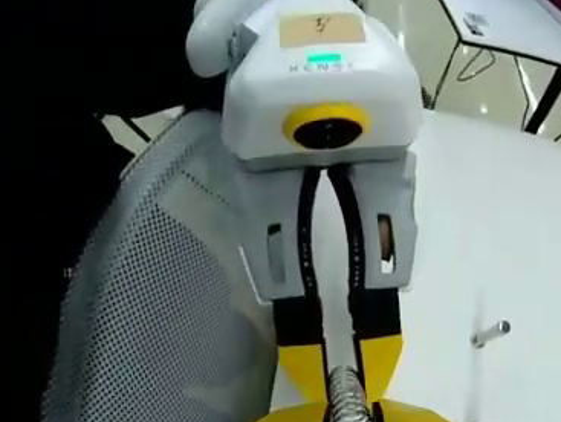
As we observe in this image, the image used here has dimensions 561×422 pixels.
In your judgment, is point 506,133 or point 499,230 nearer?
point 499,230

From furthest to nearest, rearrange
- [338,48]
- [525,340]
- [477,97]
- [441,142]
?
1. [477,97]
2. [441,142]
3. [525,340]
4. [338,48]

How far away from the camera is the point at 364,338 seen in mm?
135

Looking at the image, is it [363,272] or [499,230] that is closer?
[363,272]

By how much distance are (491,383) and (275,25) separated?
1.064ft

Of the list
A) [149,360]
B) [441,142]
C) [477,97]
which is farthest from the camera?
[477,97]

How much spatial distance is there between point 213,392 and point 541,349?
1.099 feet

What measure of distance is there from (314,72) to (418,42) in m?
2.21

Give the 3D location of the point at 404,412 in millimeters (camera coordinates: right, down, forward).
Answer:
(39, 65, 85)

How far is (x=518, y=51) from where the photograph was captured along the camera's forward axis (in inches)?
12.42

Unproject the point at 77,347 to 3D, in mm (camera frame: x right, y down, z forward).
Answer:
(-136, 78, 165)

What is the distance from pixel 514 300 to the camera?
267 mm

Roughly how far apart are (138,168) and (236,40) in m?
0.15

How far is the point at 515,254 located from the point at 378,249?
0.27 meters

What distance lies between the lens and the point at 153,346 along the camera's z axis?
0.22 meters

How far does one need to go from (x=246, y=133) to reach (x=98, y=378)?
0.19 m

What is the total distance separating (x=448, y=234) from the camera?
1.061ft

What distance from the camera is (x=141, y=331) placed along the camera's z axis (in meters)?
0.21

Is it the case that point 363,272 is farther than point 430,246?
No

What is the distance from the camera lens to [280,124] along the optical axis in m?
0.10

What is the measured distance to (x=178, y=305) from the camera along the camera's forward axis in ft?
0.80

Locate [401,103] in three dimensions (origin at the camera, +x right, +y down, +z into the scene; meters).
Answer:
(0.033, -0.032, 0.085)

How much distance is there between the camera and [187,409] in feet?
0.75
